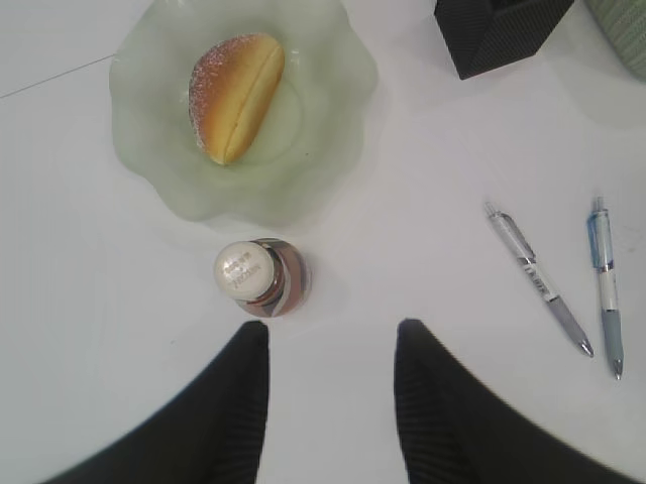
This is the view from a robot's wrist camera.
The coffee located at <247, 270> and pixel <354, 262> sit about 17.6 centimeters from each other.
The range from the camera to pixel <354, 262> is 42.9 centimeters.
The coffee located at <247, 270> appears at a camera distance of 26.7 centimeters.
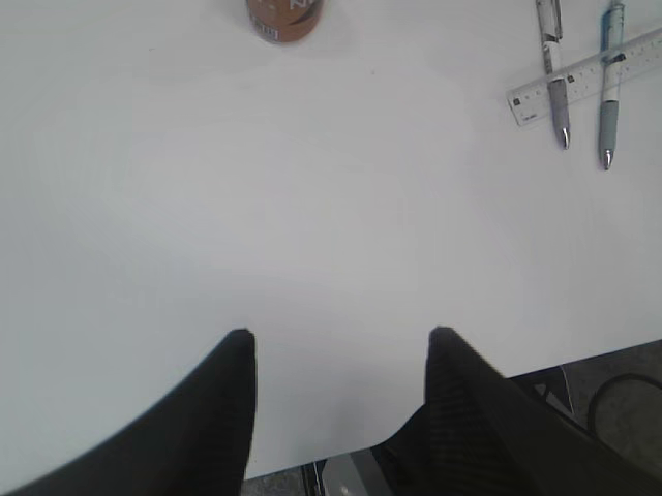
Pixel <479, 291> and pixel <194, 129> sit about 25.2 centimeters from each other.
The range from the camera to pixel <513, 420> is 8.0 centimeters.
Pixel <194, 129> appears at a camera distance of 38.4 centimeters.
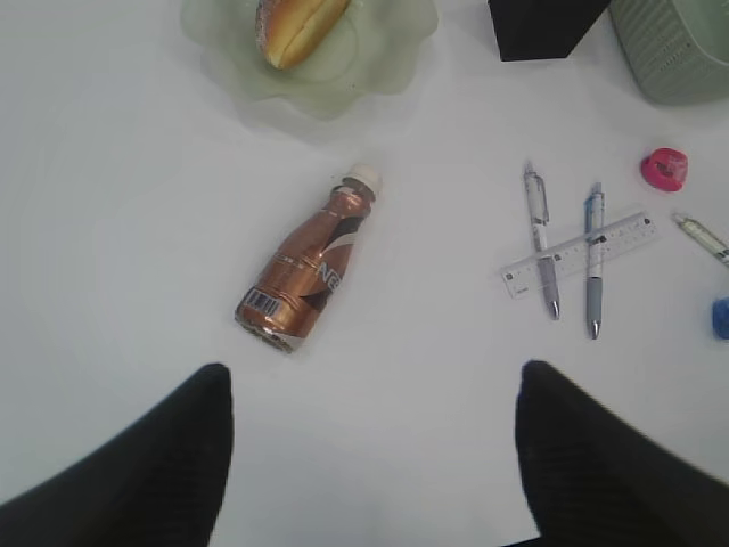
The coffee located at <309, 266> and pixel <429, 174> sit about 16.2 centimeters from each other.
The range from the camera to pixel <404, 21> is 51.7 centimeters.
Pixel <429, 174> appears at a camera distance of 51.8 centimeters.
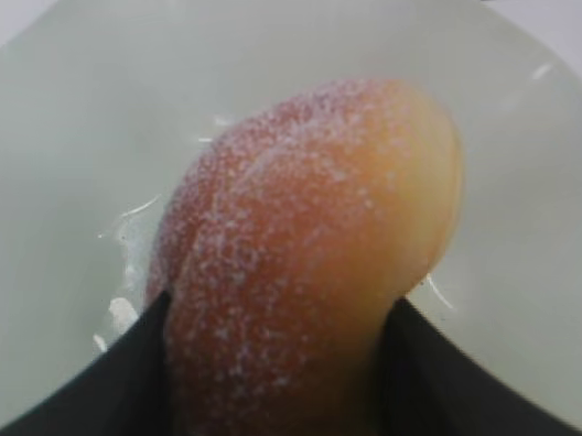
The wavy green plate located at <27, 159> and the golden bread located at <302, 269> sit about 11.5 centimeters from each other.
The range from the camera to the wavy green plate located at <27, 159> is 16.4 centimeters.
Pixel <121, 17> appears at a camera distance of 15.7 centimeters.
